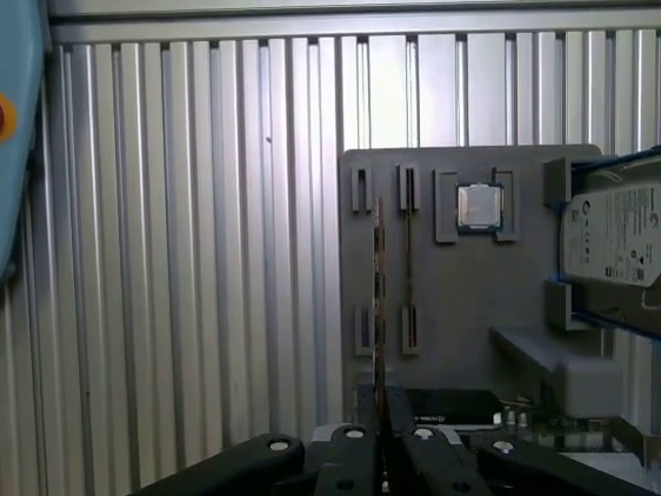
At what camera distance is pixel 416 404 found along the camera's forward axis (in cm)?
31.2

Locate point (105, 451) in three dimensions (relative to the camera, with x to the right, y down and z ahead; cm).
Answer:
(-18.9, 17.1, 39.0)

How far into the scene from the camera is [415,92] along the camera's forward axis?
368 mm

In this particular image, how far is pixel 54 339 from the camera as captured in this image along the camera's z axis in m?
0.388

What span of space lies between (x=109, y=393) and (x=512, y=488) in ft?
1.233

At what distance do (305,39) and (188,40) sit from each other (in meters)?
0.093

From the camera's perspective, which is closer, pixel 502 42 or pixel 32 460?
pixel 502 42

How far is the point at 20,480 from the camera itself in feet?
1.296

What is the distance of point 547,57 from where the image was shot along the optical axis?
361 millimetres

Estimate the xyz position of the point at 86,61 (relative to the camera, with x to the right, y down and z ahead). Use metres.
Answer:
(-0.196, -0.150, 0.379)

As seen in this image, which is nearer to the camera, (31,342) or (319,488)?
(319,488)

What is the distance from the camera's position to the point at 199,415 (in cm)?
38.4

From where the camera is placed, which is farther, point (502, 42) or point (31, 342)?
point (31, 342)

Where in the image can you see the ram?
(379,309)

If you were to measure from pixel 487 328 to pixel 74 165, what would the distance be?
14.05 inches

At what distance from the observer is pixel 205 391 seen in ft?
1.259

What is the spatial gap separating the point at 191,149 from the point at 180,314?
13.4cm

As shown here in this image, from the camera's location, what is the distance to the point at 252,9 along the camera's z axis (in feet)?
1.210
